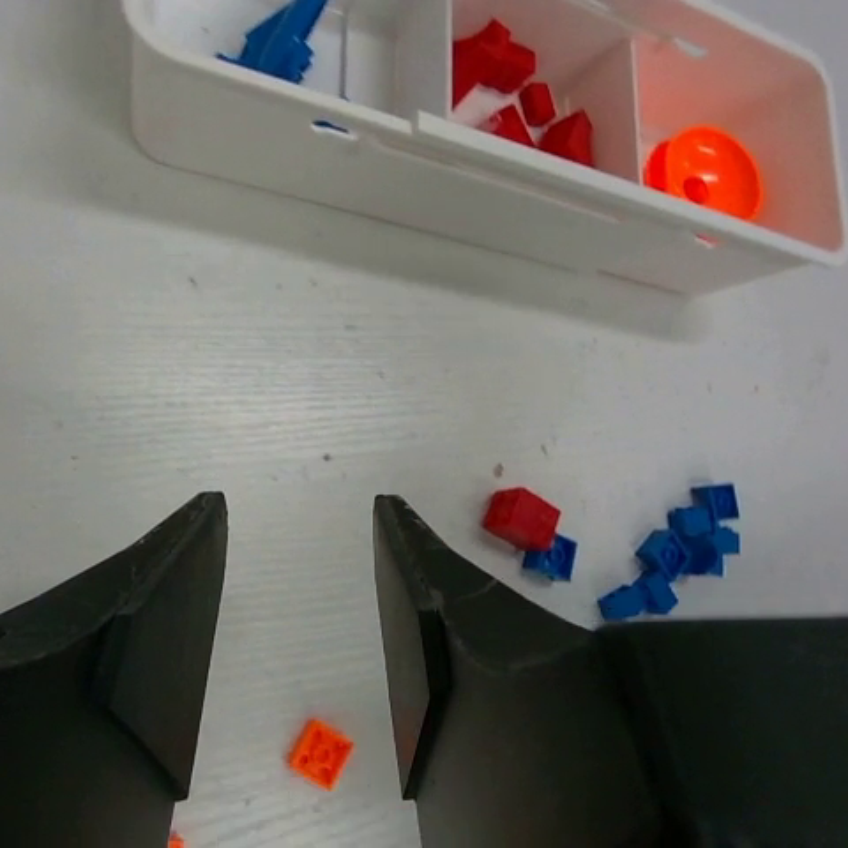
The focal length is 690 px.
Turn the picture a quarter turn counterclockwise: would the small orange brick at pixel (x=322, y=751) be below or above the tiny red lego at pixel (x=522, y=520)?
Below
From the camera's view, is it false that the tiny red lego at pixel (x=522, y=520) is to the right of the gripper?
No
